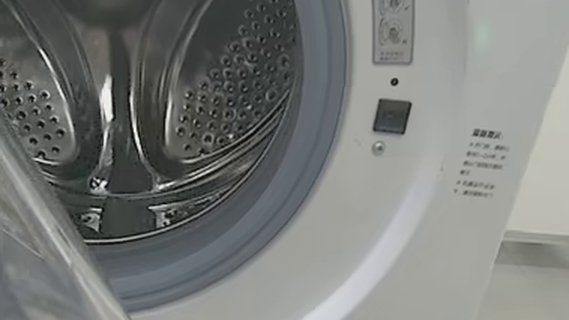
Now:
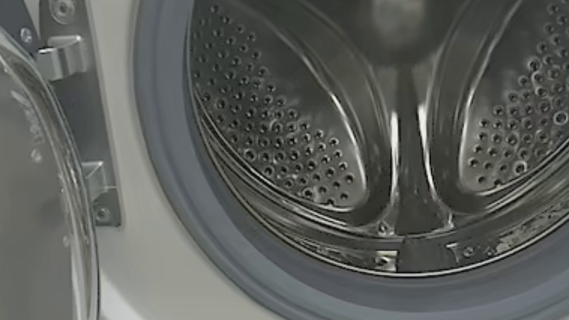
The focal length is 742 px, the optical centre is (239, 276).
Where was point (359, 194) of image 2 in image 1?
[69, 149]
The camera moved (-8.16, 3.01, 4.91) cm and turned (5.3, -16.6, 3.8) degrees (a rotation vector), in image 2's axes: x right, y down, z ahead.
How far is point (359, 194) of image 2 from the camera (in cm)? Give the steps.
Match in image 1: (69, 149)
Lens distortion: small
With the camera's turn undone = (69, 149) rotated by (-5.3, 16.6, -3.8) degrees = (282, 225)
Shift in x = 282 − 359 = -77 px
Pixels from centre = 282 − 239 = 43 px
Depth = (focal length × move right − pixels from centre × move ahead) ÷ shift = (742 × (-8.16) − 43 × 4.91) ÷ (-77) = (-6054.72 − 211.13) ÷ (-77) = -6265.85 ÷ (-77) = 81.4 cm
